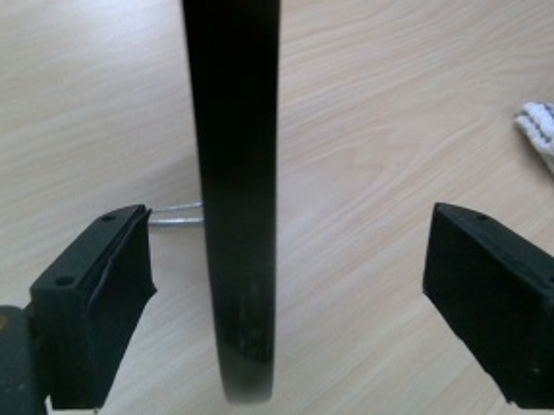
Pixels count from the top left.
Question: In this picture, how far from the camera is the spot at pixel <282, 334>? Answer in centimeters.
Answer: 23.4 cm

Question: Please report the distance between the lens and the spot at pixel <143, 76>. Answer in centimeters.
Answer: 29.7 cm

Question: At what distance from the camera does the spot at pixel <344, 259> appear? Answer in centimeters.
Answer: 26.5 cm

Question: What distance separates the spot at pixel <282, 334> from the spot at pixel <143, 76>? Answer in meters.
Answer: 0.204 m

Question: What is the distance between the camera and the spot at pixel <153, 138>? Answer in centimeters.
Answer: 27.5 cm

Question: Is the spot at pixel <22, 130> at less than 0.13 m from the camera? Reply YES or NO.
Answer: NO

